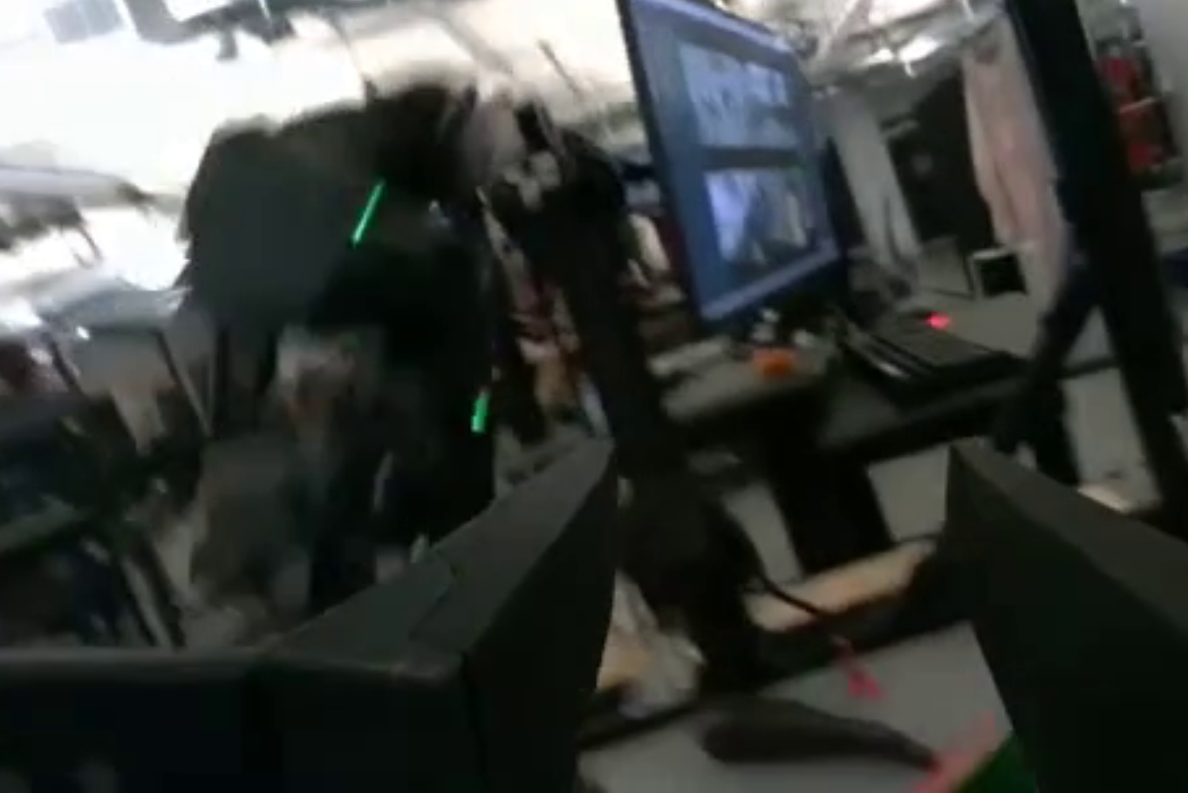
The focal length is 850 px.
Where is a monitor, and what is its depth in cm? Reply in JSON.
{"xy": [733, 150], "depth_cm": 113.7}
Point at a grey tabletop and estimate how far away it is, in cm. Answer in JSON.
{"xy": [888, 707], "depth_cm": 54.8}
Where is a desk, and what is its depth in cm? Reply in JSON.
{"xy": [896, 386], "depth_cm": 103.3}
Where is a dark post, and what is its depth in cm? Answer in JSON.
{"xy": [1068, 163], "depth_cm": 58.1}
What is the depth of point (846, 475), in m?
1.02
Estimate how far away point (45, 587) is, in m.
3.45
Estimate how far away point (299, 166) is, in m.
0.26
